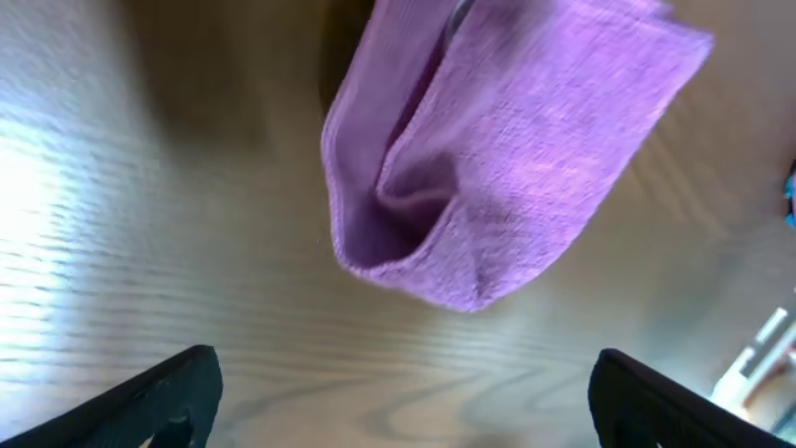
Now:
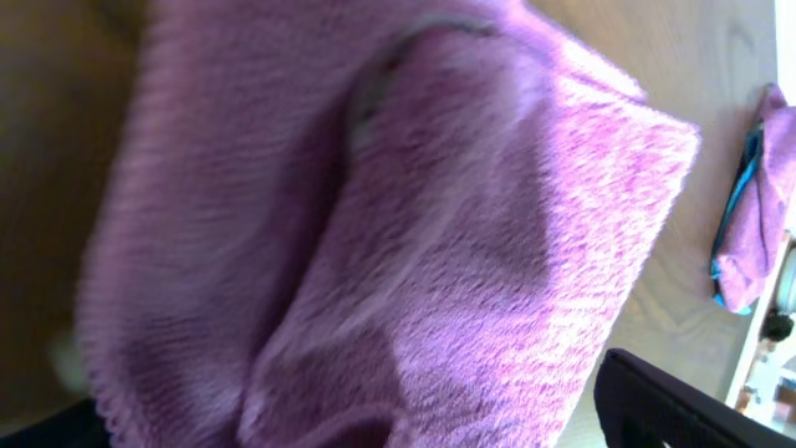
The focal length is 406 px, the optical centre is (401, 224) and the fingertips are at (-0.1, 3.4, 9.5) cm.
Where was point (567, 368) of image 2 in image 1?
[574, 206]
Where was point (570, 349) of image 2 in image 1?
[577, 192]
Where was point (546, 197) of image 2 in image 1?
[570, 81]
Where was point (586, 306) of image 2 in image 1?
[590, 163]
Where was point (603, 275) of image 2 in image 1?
[607, 141]
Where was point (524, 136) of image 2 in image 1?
[557, 37]
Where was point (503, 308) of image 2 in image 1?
[530, 154]
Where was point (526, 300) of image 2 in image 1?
[546, 151]
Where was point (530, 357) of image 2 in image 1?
[548, 193]
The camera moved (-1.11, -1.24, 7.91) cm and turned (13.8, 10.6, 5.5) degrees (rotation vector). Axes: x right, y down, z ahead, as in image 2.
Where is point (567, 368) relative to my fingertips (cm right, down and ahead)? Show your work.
Same point in image 1: (574, 206)
Lens distortion: small
Corrected for the turn = (574, 206) rotated by (-13.8, -10.6, -5.5) degrees = (495, 291)
Shift in y = 291 - 368 = -77 px
Pixels from centre = 291 - 224 = 67 px
Depth = (focal length * move down - pixels from centre * move ahead) / shift = (406 * (-1.24) - 67 * 7.91) / (-77) = (-503.44 - 529.97) / (-77) = -1033.41 / (-77) = 13.4 cm
Right of the camera = (x - centre x) * depth / focal length = (567 - 401) * 13.4 / 406 = 5.5 cm
Down from the camera = (y - centre y) * depth / focal length = (368 - 224) * 13.4 / 406 = 4.8 cm
From the fingertips = (right, down, depth) - fingertips = (5.5, 4.8, 13.4) - (-0.1, 3.4, 9.5) = (5.6, 1.4, 3.9) cm
Between the fingers? no
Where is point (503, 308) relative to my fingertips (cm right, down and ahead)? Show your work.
Same point in image 1: (530, 154)
Lens distortion: small
Corrected for the turn = (530, 154) rotated by (-13.8, -10.6, -5.5) degrees = (447, 246)
Shift in y = 246 - 308 = -62 px
Pixels from centre = 246 - 224 = 22 px
Depth = (focal length * move down - pixels from centre * move ahead) / shift = (406 * (-1.24) - 22 * 7.91) / (-62) = (-503.44 - 174.02) / (-62) = -677.46 / (-62) = 10.9 cm
Right of the camera = (x - centre x) * depth / focal length = (503 - 401) * 10.9 / 406 = 2.7 cm
Down from the camera = (y - centre y) * depth / focal length = (308 - 224) * 10.9 / 406 = 2.3 cm
From the fingertips = (right, down, depth) - fingertips = (2.7, 2.3, 10.9) - (-0.1, 3.4, 9.5) = (2.8, -1.1, 1.4) cm
Between the fingers? no
